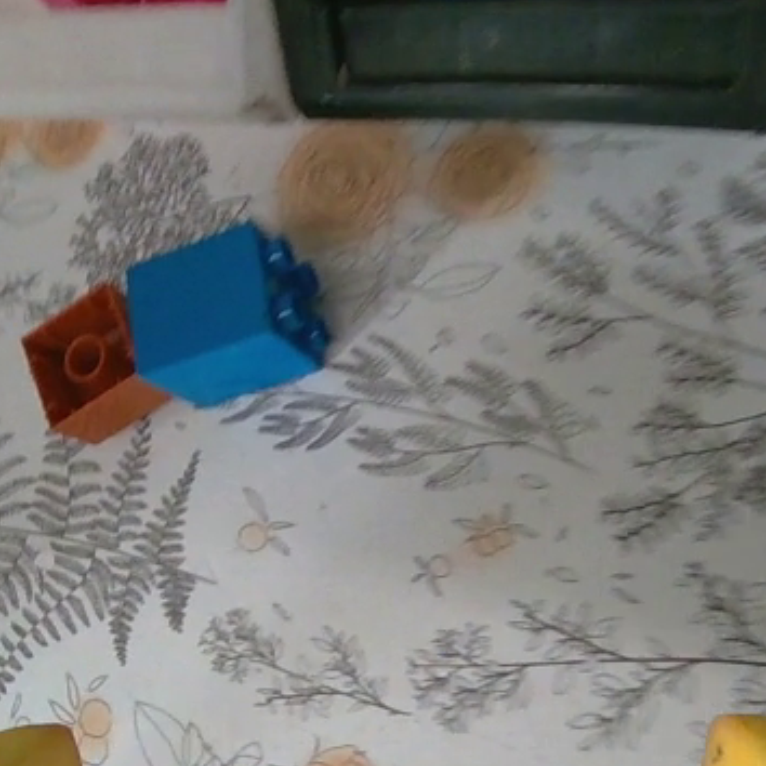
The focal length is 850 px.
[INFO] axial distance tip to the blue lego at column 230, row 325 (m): 0.129
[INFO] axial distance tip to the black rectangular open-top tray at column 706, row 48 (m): 0.121
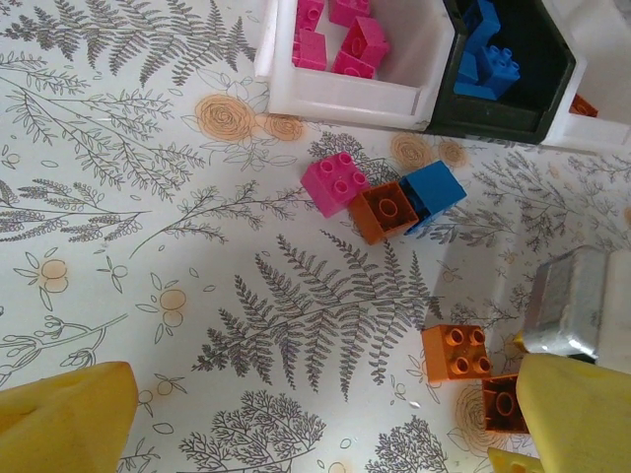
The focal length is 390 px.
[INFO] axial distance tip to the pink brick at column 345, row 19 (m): 0.316
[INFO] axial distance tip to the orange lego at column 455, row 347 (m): 0.104
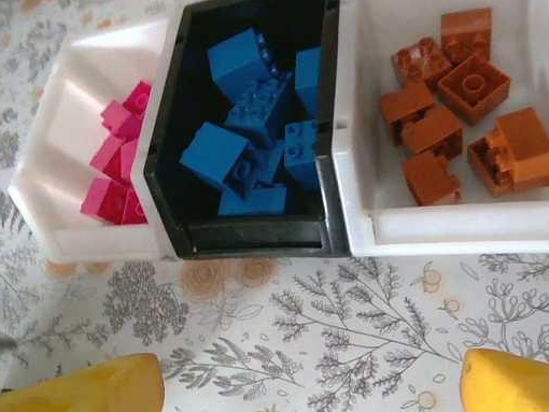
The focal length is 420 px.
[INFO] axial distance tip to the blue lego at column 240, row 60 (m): 0.245
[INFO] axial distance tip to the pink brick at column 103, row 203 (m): 0.233
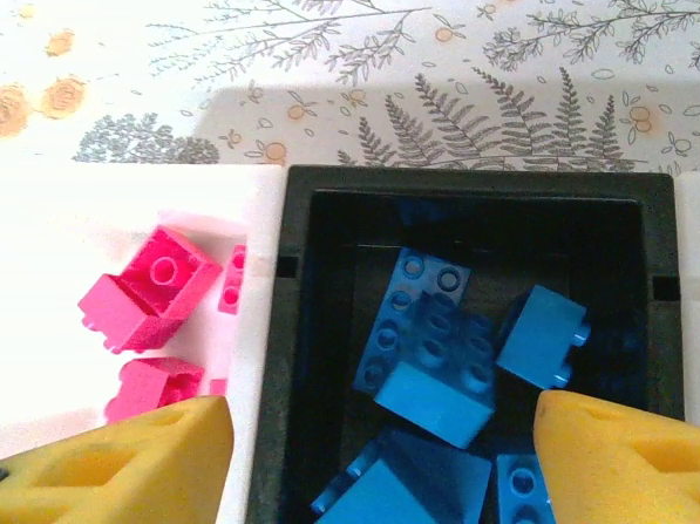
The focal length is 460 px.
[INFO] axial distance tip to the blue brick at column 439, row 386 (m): 0.042
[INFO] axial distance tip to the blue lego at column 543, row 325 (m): 0.061
